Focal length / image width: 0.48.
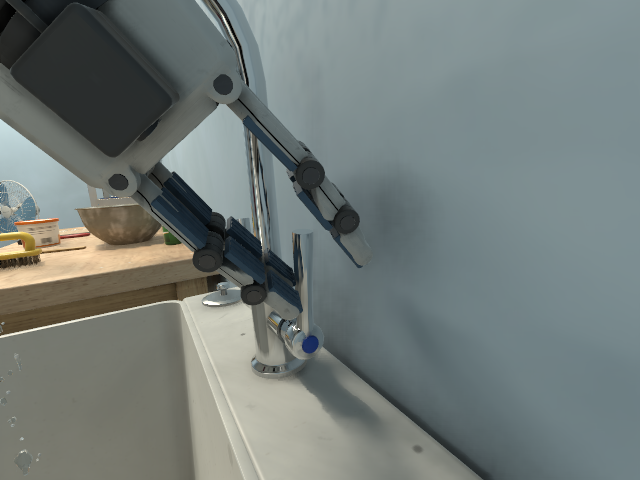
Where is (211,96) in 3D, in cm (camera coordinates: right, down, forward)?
(-4.4, -5.9, 13.0)

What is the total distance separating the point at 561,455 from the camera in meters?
0.14

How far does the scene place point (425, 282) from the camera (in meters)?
0.20

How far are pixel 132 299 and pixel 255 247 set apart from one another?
2.207ft

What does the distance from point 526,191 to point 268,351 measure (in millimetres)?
232

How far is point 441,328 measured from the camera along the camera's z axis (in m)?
0.19

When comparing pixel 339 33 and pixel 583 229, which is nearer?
pixel 583 229

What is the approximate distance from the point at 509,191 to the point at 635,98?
0.05 meters

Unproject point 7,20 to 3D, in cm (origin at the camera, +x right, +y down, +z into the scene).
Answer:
(-10.3, -7.2, 10.4)

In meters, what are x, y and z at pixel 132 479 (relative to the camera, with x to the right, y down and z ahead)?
(-0.293, 0.374, 0.495)

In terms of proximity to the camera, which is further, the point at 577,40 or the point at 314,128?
the point at 314,128

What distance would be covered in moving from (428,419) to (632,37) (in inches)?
8.70

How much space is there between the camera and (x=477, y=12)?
0.484 ft

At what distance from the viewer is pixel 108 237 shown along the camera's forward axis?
0.96m

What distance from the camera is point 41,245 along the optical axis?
1063 mm

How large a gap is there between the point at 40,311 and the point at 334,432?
28.81 inches

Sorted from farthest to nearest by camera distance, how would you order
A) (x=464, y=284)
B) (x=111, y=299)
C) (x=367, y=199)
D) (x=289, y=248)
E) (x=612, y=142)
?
(x=111, y=299)
(x=289, y=248)
(x=367, y=199)
(x=464, y=284)
(x=612, y=142)

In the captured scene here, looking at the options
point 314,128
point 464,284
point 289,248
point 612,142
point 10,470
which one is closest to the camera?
point 612,142

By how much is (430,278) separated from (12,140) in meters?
3.31

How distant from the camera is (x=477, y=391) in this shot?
17.8 centimetres

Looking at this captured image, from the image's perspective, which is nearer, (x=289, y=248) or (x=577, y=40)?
(x=577, y=40)

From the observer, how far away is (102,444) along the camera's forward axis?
1.553ft

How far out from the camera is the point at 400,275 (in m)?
0.22
